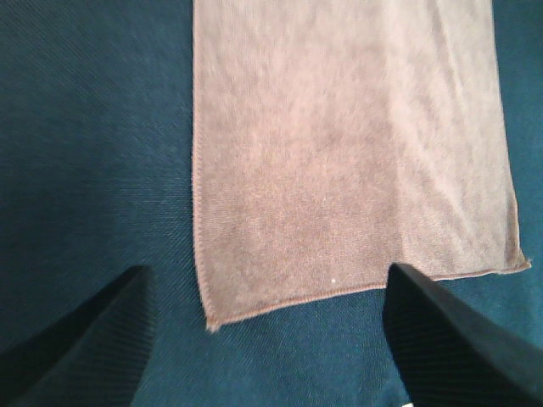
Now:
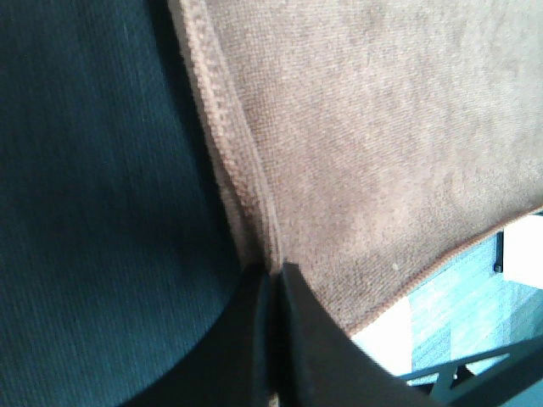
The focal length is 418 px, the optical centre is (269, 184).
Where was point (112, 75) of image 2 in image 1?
[192, 292]
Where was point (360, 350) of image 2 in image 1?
on the gripper
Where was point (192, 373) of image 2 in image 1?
on the gripper
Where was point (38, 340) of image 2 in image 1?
out of view
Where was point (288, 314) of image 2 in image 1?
on the gripper
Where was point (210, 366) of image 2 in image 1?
on the gripper
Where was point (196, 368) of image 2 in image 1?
on the gripper
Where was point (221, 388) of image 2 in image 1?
on the gripper
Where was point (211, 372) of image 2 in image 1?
on the gripper
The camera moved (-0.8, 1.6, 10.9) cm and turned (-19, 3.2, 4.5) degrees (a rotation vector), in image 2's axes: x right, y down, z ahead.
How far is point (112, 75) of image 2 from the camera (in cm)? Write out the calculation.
Match in image 1: (192, 292)
Lens distortion: small
With the camera's turn undone = (192, 292) rotated by (19, -3.2, -4.5) degrees = (173, 158)
Parallax in y = 158 - 75 = 83 px
Pixels from centre = 158 - 184 = -26 px
Depth = (focal length * move down - pixels from centre * move ahead) / parallax = (418 * 1.6 - (-26) * 10.9) / 83 = (668.8 - (-283.4)) / 83 = 952.2 / 83 = 11.5 cm
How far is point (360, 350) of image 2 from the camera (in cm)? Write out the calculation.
Match in image 1: it moves with the camera, so can't triangulate
Depth ≈ 7.6 cm
